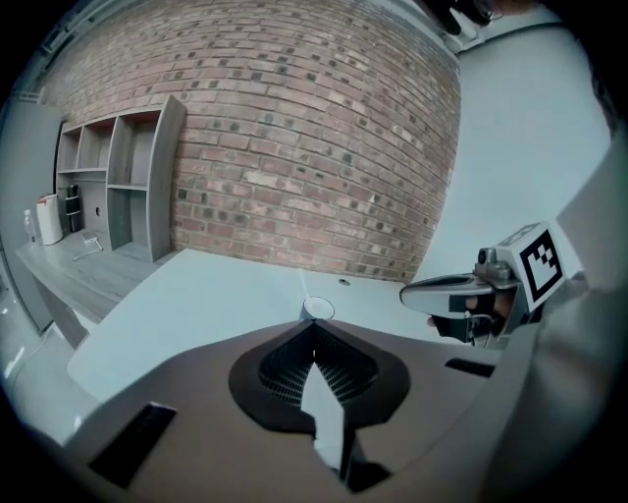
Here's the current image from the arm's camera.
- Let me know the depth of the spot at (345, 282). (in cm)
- Seen from the camera, the spot at (345, 282) lies at a depth of 68 centimetres.
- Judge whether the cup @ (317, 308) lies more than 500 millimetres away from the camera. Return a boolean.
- false
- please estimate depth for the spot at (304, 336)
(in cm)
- The distance between the lens and the spot at (304, 336) is 9 centimetres.
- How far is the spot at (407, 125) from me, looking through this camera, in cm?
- Seen from the camera, the spot at (407, 125) lies at a depth of 50 centimetres.
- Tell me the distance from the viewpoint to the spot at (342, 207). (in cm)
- The spot at (342, 207) has a depth from the camera of 60 centimetres.
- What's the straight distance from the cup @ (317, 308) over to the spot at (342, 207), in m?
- The spot at (342, 207) lies at a distance from the cup @ (317, 308) of about 0.43 metres.
